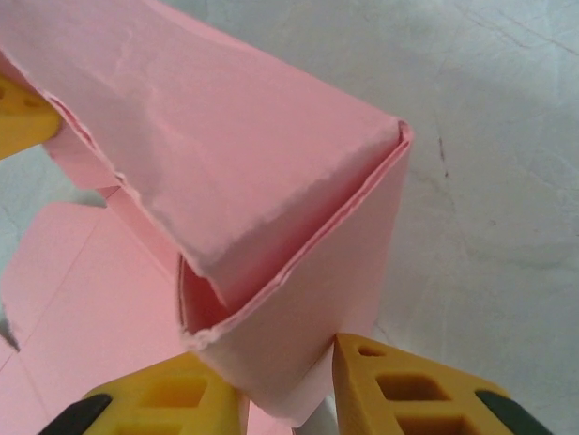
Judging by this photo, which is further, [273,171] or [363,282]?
[363,282]

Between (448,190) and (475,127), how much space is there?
0.091ft

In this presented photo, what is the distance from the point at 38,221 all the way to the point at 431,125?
0.784 ft

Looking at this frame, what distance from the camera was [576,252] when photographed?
0.125 metres

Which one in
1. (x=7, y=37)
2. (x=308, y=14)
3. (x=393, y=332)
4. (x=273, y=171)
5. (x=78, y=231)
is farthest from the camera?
(x=78, y=231)

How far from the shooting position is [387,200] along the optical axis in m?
0.074

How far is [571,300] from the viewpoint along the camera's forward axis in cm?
12.2

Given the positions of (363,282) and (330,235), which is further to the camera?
(363,282)

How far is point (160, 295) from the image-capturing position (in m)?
0.184

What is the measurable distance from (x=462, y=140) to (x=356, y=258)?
97 mm

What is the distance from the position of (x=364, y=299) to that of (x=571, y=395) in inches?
3.09

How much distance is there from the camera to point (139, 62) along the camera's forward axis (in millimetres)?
79

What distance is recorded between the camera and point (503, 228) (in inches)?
5.29

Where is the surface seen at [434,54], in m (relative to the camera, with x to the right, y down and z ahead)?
(0.063, -0.071, 0.160)

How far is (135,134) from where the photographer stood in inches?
2.60

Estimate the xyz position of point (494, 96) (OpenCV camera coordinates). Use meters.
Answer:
(0.082, -0.048, 0.147)

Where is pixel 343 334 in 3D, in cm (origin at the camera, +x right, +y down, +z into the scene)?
(1.3, 2.8, 8.8)

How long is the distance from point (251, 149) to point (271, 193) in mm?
10

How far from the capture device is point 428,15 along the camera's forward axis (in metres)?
0.166

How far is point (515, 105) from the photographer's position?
0.143 metres

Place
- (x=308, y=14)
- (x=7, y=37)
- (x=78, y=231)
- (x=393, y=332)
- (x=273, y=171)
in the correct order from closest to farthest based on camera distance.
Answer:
(x=273, y=171) → (x=7, y=37) → (x=393, y=332) → (x=308, y=14) → (x=78, y=231)

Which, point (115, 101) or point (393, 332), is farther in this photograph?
point (393, 332)

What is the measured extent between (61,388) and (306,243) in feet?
0.661
